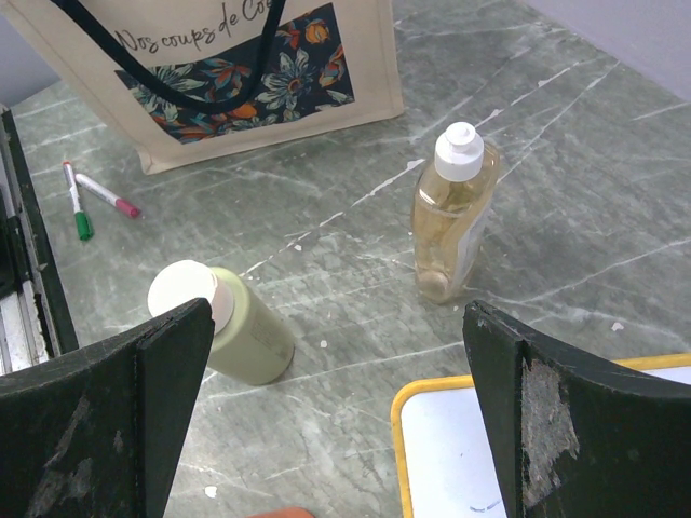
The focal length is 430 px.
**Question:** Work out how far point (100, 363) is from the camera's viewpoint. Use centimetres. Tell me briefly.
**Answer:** From where the picture was taken, point (100, 363) is about 8.5 cm away.

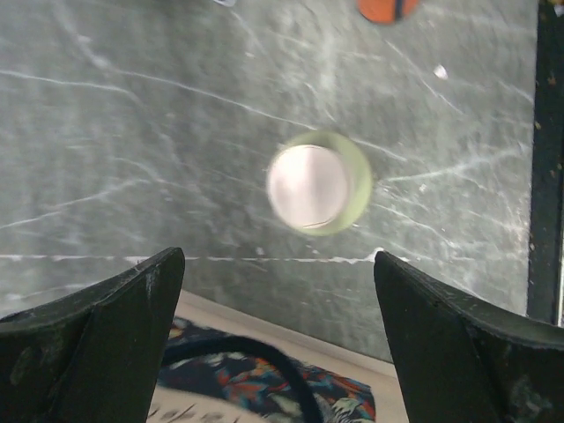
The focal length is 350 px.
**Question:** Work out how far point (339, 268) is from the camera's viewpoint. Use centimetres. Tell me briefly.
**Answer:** From where the picture was taken, point (339, 268) is about 35.4 cm away.

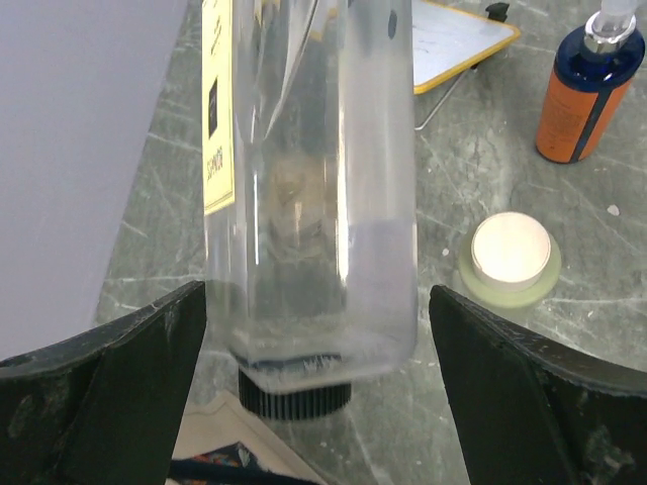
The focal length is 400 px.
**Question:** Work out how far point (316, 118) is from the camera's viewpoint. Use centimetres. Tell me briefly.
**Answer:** From where the picture was taken, point (316, 118) is about 9.0 cm away.

